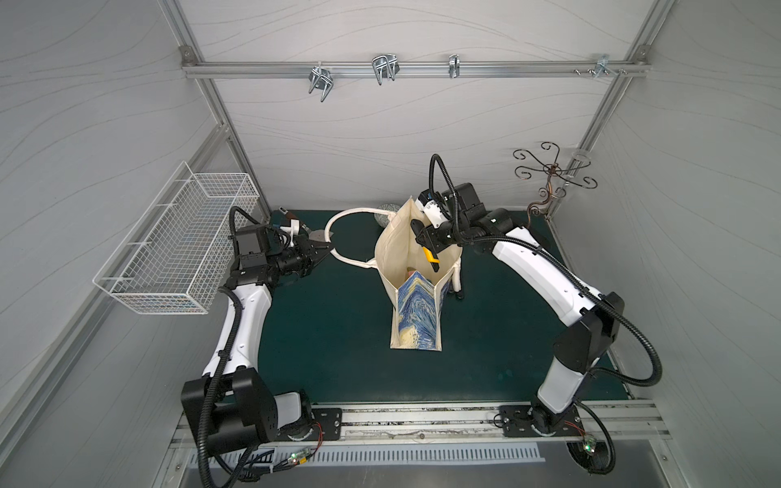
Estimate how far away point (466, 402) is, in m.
0.798
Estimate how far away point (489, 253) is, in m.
0.569
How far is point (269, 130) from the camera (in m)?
0.986
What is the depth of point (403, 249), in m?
0.957
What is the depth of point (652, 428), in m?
0.747
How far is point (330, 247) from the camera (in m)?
0.763
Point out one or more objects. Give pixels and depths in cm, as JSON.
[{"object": "copper jewelry stand black base", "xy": [555, 168], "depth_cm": 91.2}]
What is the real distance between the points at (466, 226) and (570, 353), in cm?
28.3
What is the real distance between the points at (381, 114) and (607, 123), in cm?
72.3
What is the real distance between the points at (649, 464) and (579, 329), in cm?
57.8
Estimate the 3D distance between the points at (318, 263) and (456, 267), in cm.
33.6
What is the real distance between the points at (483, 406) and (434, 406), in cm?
12.9
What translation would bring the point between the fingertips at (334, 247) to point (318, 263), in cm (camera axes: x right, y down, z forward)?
-2.9, 4.0, -4.1
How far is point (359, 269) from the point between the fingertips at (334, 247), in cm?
9.8
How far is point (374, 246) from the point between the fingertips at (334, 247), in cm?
10.6
